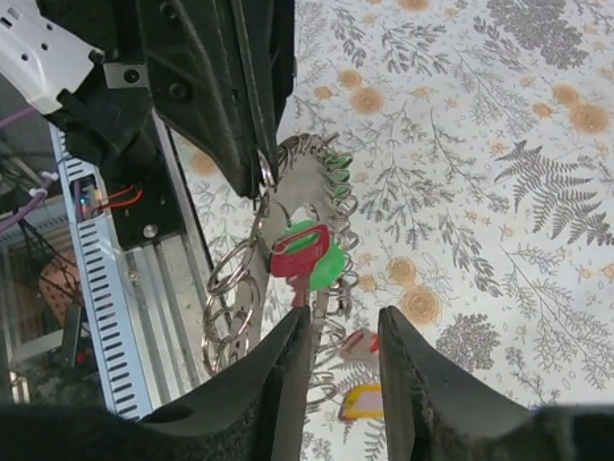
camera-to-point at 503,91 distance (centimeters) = 61.8
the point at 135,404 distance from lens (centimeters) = 49.4
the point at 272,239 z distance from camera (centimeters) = 16.5
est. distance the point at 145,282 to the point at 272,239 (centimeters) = 41.7
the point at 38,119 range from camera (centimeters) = 65.9
